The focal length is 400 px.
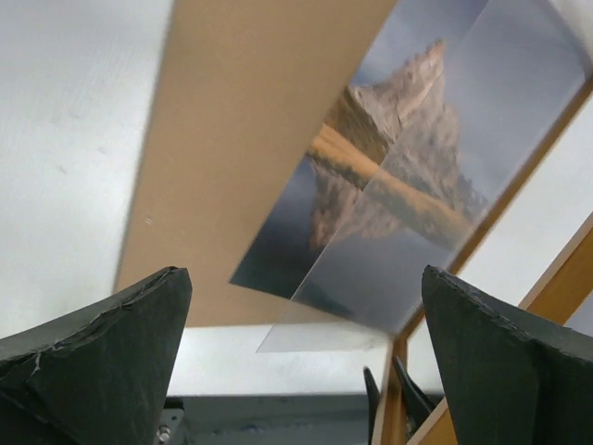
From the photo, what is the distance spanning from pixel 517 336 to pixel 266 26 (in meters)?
0.29

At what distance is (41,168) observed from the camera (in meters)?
0.28

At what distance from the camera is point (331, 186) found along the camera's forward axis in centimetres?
39.4

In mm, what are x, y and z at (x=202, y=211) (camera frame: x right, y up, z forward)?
(-84, 9, 345)

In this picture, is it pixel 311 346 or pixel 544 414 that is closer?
pixel 544 414

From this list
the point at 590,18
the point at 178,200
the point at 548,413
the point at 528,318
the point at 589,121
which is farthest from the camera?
the point at 589,121

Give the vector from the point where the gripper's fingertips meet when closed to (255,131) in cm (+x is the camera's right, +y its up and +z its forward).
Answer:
(-3.6, 9.7, 18.4)

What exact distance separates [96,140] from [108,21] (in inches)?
3.14

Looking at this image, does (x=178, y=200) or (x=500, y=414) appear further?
(x=178, y=200)

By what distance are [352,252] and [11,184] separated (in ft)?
1.05

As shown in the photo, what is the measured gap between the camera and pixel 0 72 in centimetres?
24.4

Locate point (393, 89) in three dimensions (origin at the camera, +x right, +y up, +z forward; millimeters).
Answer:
(90, 126, 371)

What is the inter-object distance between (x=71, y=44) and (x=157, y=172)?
102 mm

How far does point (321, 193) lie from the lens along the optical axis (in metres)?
0.39

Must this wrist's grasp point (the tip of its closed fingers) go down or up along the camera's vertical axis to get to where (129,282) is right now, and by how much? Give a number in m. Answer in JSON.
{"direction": "down", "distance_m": 0.032}

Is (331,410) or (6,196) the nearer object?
(6,196)

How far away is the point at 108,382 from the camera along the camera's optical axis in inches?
3.49

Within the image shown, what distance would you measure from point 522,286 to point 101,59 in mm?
726

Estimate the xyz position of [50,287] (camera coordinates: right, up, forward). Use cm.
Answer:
(-20.0, -5.3, 31.8)

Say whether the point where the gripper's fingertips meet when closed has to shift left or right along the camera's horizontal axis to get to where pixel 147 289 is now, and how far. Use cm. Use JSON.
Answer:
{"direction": "left", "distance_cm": 4.3}

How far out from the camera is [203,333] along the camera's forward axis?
412 mm

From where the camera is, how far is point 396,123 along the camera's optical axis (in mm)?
392

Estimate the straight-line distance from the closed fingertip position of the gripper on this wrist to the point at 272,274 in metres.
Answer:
0.27

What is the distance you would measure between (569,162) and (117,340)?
2.175ft

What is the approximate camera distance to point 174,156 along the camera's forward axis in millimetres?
313

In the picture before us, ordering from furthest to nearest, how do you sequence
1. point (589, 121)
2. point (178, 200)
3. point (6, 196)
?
point (589, 121) → point (178, 200) → point (6, 196)

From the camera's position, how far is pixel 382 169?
0.41 meters
